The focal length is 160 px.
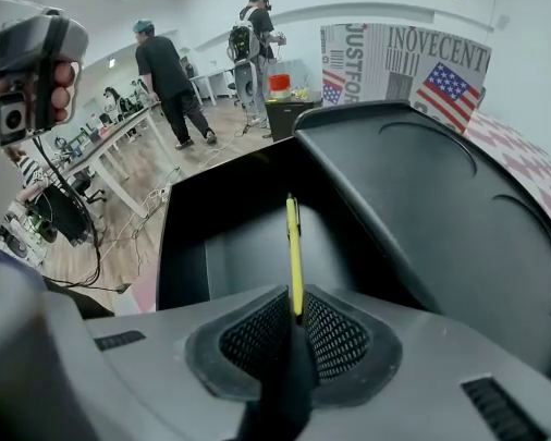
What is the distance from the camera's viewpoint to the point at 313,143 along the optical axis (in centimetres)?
10.9

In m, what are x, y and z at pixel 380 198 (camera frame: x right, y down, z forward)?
(0.053, -0.010, 0.073)

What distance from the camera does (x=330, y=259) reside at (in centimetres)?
12.4

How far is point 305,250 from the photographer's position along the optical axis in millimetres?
134

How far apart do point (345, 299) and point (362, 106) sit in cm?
16.0

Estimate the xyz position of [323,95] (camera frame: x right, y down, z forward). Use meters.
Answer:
(0.090, -0.244, 0.259)

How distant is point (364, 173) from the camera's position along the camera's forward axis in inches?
3.32

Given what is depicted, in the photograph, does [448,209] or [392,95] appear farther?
[392,95]

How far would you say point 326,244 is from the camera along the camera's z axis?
0.433ft

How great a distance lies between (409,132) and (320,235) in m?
0.120

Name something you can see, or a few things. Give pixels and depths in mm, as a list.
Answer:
- yellow pen (293, 254): 124 mm
- box tray (218, 232): 162 mm

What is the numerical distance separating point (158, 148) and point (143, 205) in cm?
150.7

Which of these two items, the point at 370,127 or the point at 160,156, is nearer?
the point at 370,127

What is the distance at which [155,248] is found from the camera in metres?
1.289

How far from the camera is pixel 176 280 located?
0.336ft

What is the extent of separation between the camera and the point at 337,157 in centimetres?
9.6

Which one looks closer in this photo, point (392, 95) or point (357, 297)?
point (357, 297)

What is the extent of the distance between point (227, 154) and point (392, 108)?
196.2 centimetres
